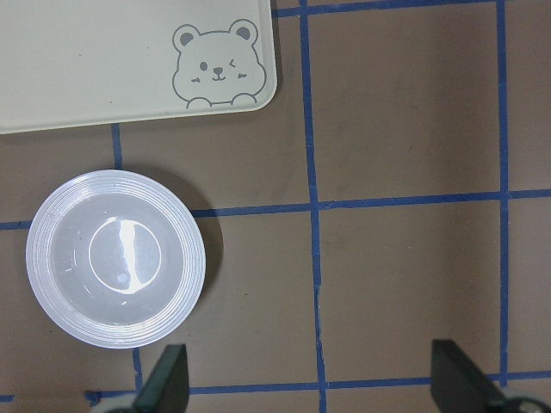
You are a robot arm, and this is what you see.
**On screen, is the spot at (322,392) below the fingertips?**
yes

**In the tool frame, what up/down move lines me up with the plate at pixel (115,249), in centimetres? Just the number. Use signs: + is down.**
4

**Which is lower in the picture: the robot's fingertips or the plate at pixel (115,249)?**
the robot's fingertips

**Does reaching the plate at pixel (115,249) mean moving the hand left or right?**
left

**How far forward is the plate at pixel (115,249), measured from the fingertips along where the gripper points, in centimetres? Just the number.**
35

